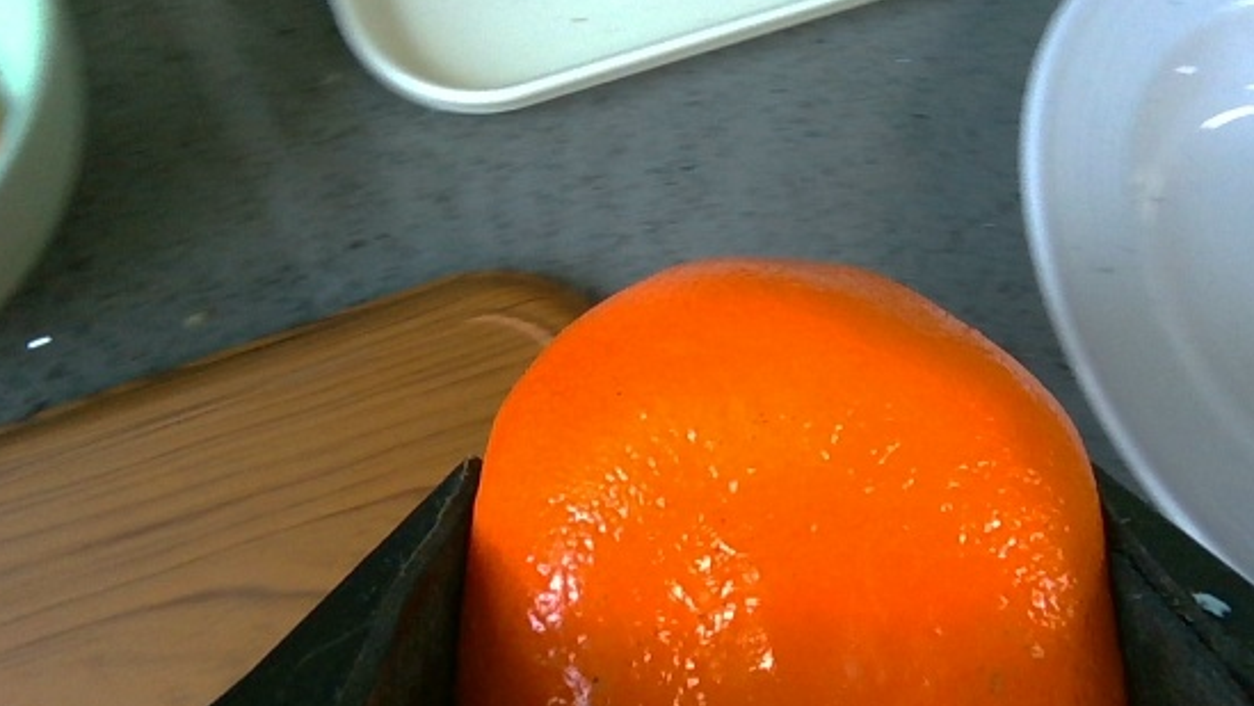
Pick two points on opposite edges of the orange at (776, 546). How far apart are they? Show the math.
Physical size ≈ 5.8 cm
Edge pixels: (471, 546), (1102, 546)
Apparent size = 1102 − 471 = 631 px
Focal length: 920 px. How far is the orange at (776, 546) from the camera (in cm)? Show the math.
Depth = focal length × physical size ÷ apparent size = 920 × 5.8 ÷ 631 = 8.5 cm
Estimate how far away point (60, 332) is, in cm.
19.4
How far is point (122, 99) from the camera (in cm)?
21.7
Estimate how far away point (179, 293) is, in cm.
20.2
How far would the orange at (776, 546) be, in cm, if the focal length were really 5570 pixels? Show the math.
Depth = focal length × physical size ÷ apparent size = 5570 × 5.8 ÷ 631 = 51.2 cm
